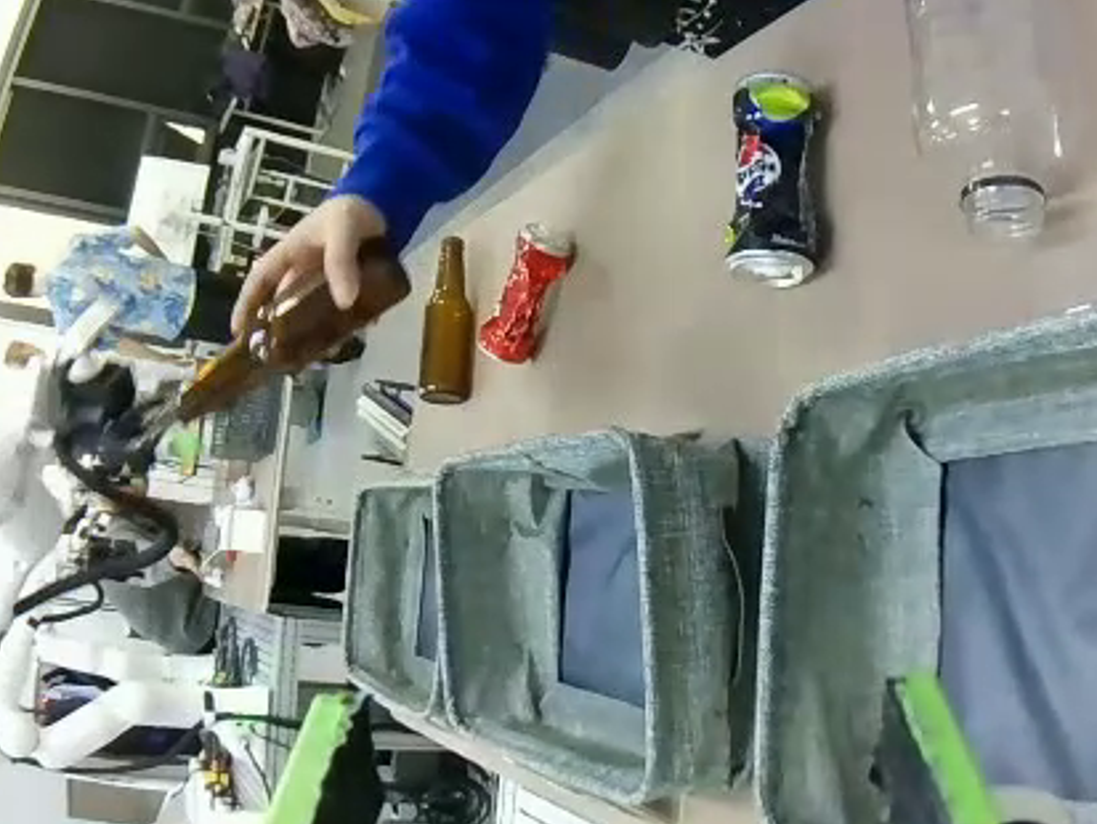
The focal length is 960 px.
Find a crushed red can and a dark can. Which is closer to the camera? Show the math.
Crushed red can: pixel (540, 267), depth ~ 86.3 cm
Dark can: pixel (776, 227), depth ~ 55.6 cm
Comparison: 55.6 < 86.3
Closer to the camera: dark can
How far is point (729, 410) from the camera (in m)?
0.64
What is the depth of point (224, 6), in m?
6.14
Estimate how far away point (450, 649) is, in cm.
74.5
